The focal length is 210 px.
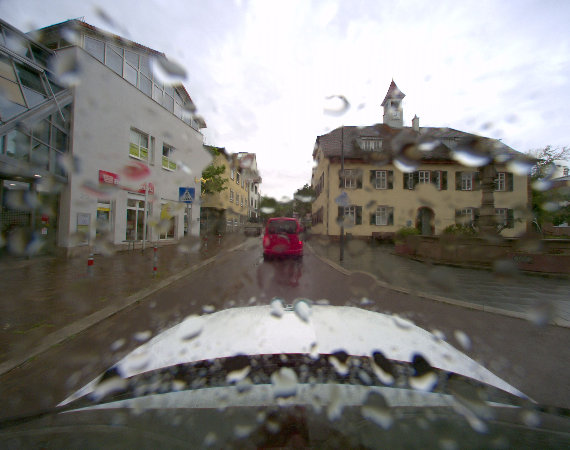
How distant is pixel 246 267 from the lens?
284 inches

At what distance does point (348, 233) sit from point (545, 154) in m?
25.6

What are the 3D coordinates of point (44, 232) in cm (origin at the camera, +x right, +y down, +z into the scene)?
(-965, 35, 842)

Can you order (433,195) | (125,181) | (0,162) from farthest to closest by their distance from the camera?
(433,195) → (125,181) → (0,162)

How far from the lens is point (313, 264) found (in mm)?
8271

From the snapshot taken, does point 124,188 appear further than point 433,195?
No

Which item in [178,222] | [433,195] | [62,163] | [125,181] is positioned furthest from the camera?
[433,195]

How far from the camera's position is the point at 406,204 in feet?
59.2

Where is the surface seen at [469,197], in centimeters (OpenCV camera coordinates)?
(1516, -214, 1793)

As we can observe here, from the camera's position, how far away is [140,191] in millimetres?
11649

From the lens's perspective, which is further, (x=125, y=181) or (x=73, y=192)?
(x=125, y=181)

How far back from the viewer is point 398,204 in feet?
59.3

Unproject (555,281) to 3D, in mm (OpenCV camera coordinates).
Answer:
(7006, 1506, 5609)

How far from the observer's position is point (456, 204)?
18.0 m

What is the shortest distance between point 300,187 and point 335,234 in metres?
13.5

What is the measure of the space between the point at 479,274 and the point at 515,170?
1737 centimetres

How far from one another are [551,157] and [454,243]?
30244 mm

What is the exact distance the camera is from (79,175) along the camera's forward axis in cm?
893

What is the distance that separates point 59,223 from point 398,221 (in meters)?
20.9

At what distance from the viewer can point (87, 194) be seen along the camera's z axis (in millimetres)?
9238

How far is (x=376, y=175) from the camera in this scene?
21.8 meters

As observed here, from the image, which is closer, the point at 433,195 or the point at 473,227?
the point at 473,227

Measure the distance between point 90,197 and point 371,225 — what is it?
1797cm
